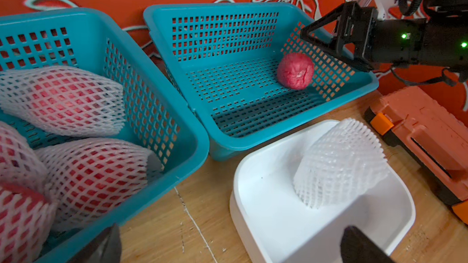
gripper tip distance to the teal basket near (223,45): 41.2 cm.
